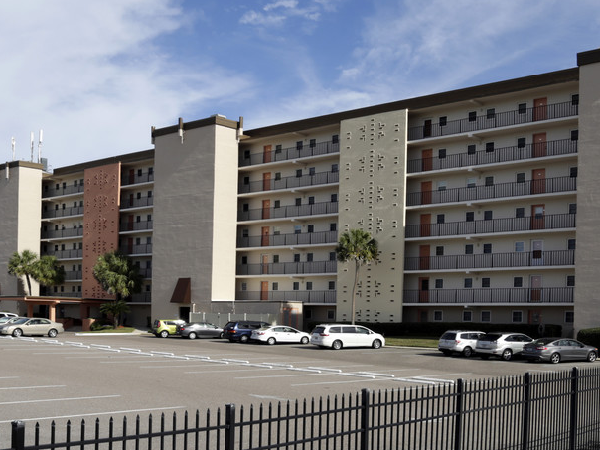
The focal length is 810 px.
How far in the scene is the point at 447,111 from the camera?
5919cm

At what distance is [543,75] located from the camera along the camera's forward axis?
52.3m

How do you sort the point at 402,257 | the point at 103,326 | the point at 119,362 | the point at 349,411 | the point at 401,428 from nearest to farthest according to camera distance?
the point at 349,411, the point at 401,428, the point at 119,362, the point at 402,257, the point at 103,326

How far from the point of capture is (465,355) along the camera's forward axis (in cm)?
4269

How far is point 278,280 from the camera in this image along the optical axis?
68.7m

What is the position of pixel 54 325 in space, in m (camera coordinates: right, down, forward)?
(-18.64, 7.60, 62.10)

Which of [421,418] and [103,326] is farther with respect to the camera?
[103,326]

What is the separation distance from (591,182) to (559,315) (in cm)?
895

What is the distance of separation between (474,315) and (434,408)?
48416 mm

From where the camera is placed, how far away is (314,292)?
65543 millimetres

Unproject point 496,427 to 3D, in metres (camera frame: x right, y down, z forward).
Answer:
(2.38, 2.45, 9.80)

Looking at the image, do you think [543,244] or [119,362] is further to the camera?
[543,244]

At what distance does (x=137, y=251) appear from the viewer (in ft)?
258

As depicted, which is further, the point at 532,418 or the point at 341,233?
the point at 341,233

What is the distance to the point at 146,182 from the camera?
7807cm

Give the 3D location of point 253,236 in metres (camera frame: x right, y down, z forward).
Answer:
(-4.06, 1.04, 71.50)

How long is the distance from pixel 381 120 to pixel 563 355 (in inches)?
1019

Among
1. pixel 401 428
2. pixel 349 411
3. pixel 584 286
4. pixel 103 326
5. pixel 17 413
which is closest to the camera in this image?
pixel 349 411

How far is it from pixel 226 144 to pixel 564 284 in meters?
32.0

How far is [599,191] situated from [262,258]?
31.1 metres

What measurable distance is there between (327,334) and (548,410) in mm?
37690

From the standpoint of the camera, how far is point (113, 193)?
7987 cm

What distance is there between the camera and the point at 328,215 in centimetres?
6484
